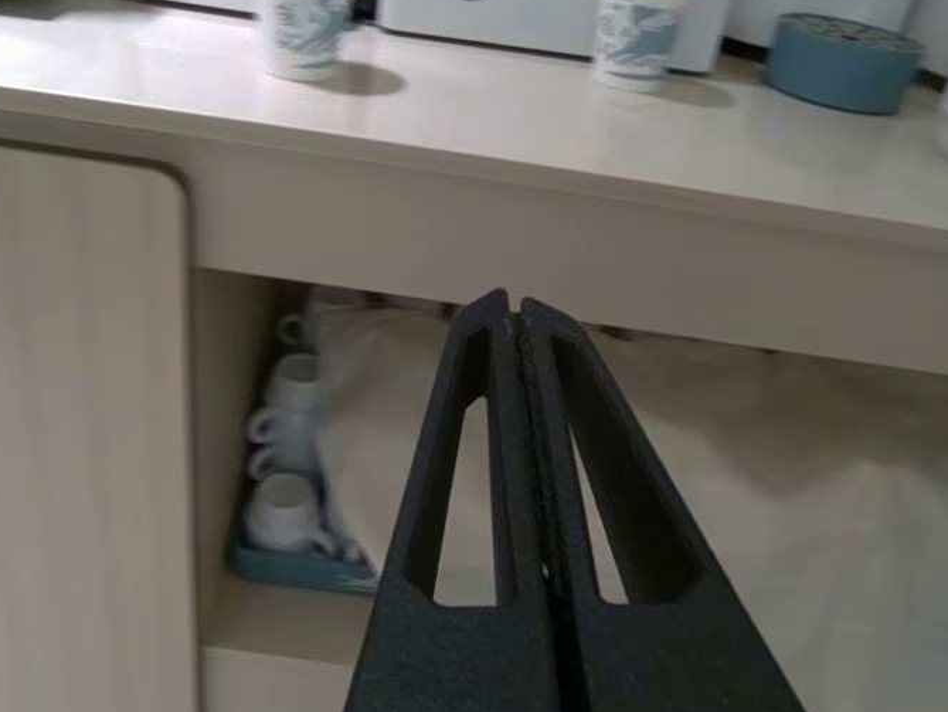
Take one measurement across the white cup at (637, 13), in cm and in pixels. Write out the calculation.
Actual size: about 6.0 cm
Edges: (598, 8), (680, 19)
Size in the image = sqrt((680 - 598)^2 + (19 - 8)^2) = 83 px
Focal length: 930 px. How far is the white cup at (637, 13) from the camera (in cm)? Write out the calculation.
Distance = focal length * actual size / size in the image = 930 * 6.0 / 83 = 67.2 cm
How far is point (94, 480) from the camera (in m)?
0.696
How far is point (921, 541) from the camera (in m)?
0.825
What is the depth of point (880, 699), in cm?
83.3
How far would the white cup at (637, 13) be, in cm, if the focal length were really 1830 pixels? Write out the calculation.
Distance = focal length * actual size / size in the image = 1830 * 6.0 / 83 = 132.3 cm
